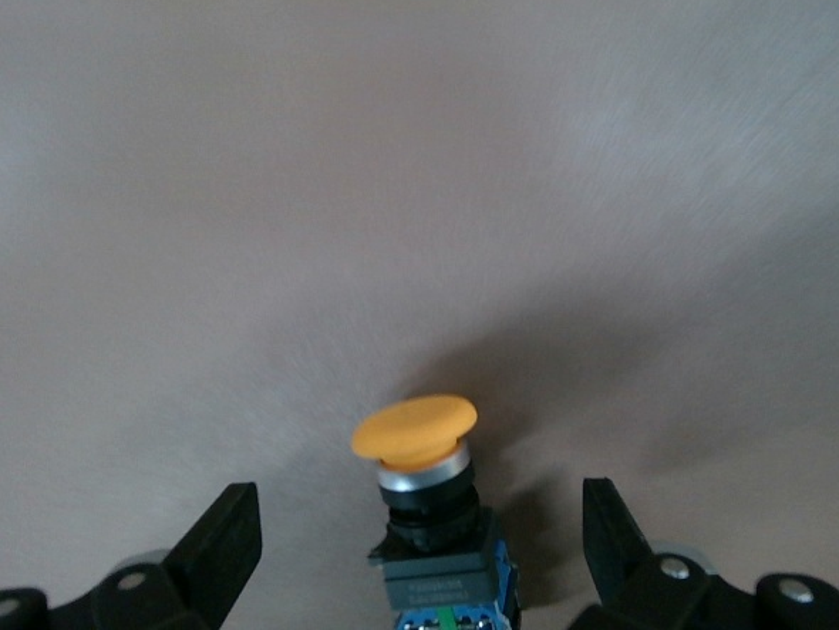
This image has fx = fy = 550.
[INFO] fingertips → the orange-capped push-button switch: 0.2 in
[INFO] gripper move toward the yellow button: left: 0.1 in, up: 0.7 in, forward: 0.1 in
